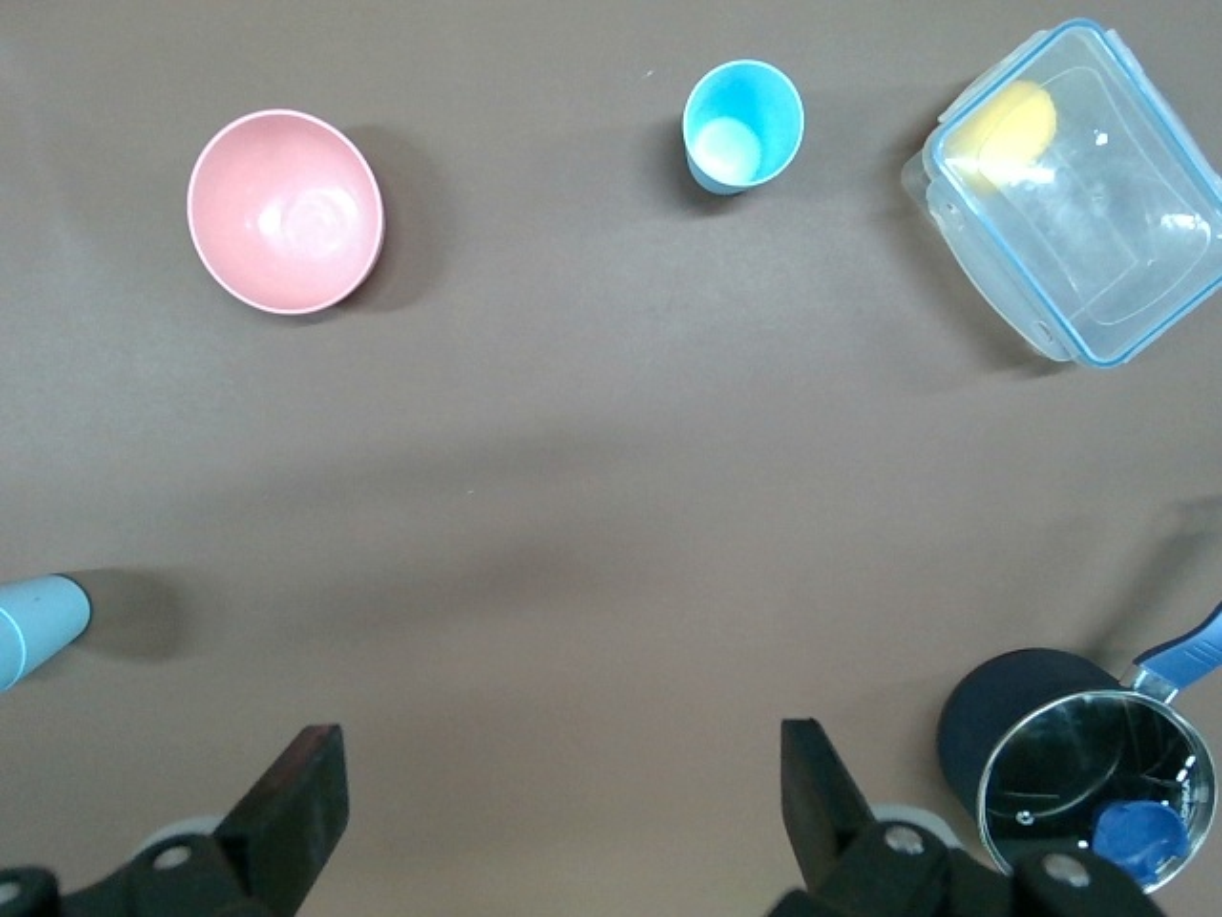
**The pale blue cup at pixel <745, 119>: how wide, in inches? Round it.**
3 inches

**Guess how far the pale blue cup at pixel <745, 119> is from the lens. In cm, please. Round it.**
53 centimeters

